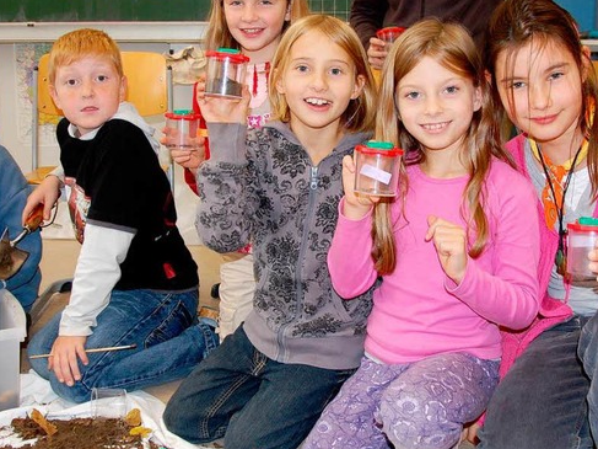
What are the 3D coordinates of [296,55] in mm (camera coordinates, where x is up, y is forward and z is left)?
(421, 1871, 6)

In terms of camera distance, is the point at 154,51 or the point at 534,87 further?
the point at 154,51

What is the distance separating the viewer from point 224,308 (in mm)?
2508

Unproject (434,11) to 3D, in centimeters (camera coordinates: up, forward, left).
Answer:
(94, 334, -60)

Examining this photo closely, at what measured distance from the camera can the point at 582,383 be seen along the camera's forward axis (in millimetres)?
1661

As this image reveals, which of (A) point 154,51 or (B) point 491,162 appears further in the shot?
(A) point 154,51

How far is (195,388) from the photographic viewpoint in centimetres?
200

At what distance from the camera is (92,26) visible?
4.18 meters

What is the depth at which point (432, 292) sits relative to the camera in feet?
5.76

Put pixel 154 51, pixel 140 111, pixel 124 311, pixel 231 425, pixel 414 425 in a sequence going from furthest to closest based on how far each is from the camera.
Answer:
pixel 154 51, pixel 140 111, pixel 124 311, pixel 231 425, pixel 414 425

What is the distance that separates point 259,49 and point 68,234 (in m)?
2.49

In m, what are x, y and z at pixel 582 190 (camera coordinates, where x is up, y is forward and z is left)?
(0.08, 1.73, -0.65)

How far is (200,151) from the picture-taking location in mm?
2203

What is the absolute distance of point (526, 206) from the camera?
1.71 m

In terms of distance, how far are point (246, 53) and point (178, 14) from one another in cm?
194

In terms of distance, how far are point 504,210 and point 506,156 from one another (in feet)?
0.50

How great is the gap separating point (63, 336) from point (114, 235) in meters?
0.34

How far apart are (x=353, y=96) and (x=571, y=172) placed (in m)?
0.55

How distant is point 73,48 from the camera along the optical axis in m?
2.27

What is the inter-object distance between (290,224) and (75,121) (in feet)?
2.68

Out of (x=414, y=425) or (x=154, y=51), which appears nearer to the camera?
(x=414, y=425)

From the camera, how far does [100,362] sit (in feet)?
7.19

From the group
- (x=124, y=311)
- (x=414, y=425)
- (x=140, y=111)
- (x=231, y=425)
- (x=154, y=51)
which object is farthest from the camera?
(x=154, y=51)
